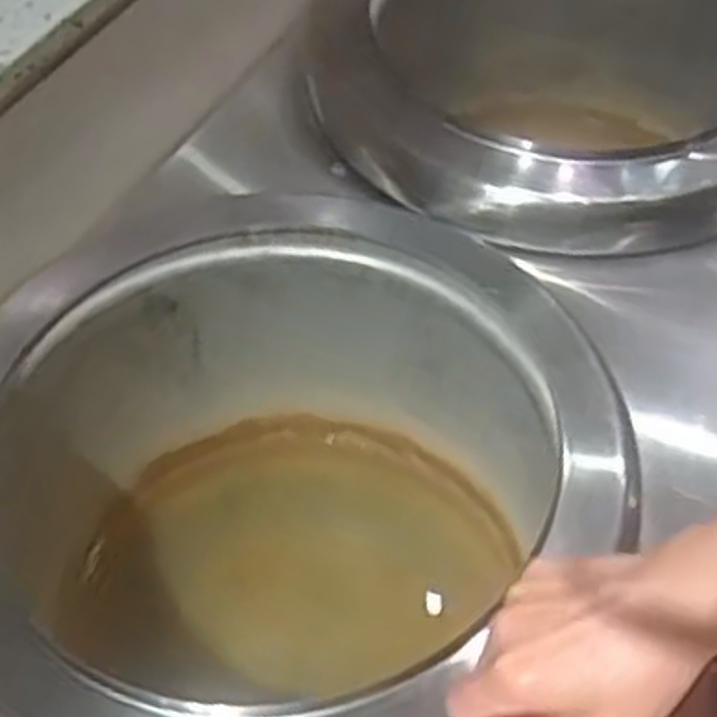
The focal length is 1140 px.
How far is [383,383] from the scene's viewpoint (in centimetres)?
72.3

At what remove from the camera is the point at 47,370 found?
24.61 inches

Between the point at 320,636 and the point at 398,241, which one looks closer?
the point at 398,241

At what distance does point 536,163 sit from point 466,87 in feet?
0.96

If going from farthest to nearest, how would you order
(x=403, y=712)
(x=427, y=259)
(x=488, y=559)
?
(x=488, y=559), (x=427, y=259), (x=403, y=712)

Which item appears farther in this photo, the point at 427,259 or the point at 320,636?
the point at 320,636

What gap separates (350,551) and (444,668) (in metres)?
0.28

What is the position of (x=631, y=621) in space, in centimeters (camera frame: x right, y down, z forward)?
(10.0, 9.7, 41.5)

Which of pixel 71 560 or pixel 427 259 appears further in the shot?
pixel 71 560

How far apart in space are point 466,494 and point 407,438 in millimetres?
55

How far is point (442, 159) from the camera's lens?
27.02 inches

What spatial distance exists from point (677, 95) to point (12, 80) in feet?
1.79

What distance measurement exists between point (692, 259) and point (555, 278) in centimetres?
8.5

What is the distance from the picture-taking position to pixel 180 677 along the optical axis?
2.291 feet

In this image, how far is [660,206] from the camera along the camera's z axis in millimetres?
676

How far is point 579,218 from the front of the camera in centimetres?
67.7

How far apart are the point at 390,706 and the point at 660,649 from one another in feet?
0.42

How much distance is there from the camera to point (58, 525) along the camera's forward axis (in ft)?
2.32

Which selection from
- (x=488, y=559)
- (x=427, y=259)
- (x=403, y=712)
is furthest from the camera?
(x=488, y=559)

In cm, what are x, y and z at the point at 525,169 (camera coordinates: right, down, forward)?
(9.9, -11.2, 67.1)

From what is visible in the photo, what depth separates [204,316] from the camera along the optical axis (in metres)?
0.68

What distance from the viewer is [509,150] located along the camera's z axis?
2.218ft

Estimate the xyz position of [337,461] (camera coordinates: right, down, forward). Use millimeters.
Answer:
(-14, 71, 788)
